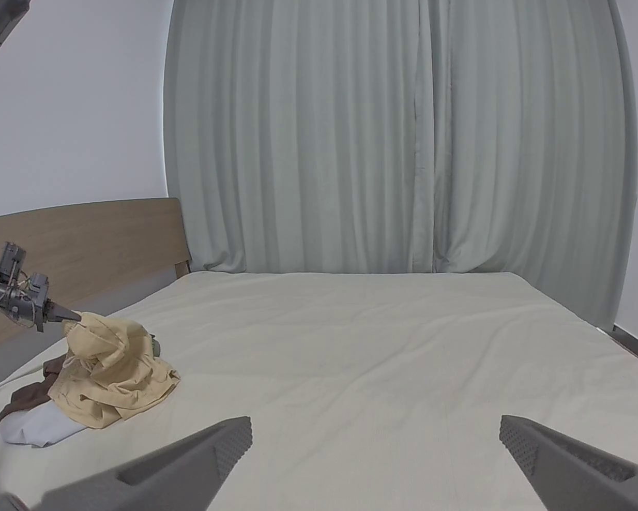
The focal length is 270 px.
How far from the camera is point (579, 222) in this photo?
1042 mm

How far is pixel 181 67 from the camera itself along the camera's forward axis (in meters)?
1.416

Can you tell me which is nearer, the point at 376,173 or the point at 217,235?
the point at 376,173

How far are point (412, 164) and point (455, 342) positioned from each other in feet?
3.192

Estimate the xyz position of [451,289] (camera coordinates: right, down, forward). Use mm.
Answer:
(572, 141, 1061)

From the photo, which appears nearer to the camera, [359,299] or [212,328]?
[212,328]

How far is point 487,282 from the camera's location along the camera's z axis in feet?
3.627

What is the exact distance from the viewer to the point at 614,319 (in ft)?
3.307

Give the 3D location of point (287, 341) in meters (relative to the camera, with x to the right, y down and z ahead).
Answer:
(-0.095, 0.241, 0.749)

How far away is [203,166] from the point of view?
152.8cm

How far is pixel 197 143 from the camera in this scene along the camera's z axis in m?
1.508

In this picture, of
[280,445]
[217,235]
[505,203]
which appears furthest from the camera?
[217,235]

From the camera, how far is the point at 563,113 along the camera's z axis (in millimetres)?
975

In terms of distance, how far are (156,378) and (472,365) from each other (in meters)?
0.751

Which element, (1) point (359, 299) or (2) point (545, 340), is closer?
(2) point (545, 340)

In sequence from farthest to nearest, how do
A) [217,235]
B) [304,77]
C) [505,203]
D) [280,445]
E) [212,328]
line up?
[217,235] > [304,77] > [505,203] > [212,328] > [280,445]

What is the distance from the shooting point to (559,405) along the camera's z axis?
1.077 ft

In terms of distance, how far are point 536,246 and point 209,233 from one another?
1899mm

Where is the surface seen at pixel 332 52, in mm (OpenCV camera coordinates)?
(28, -1085, 1268)

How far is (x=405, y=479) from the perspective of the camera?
285mm

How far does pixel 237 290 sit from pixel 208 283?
0.248m

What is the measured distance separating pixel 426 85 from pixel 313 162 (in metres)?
0.697

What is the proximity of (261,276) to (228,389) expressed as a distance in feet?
3.171
